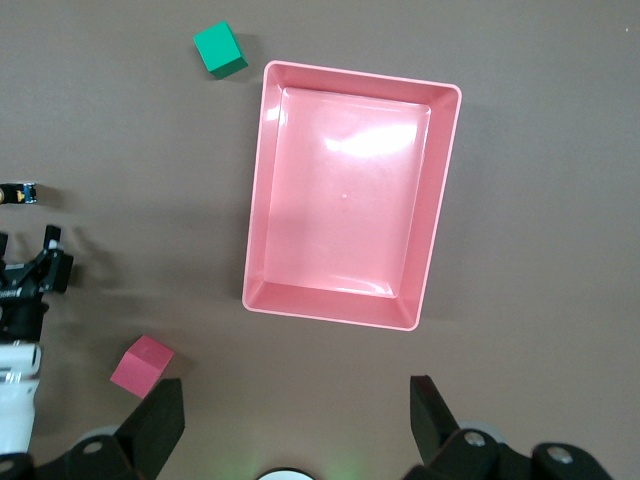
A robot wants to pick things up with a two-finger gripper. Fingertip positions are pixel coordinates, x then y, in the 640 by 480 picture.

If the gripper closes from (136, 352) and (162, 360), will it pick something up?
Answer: No

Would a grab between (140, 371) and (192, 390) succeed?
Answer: No

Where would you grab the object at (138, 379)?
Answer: [[121, 353], [165, 377]]

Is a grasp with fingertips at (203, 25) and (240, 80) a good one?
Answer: Yes

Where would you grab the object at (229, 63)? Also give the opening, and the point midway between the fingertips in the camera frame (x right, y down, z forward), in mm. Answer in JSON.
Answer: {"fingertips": [[201, 64], [246, 41]], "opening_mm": 72, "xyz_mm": [-137, -263, 535]}

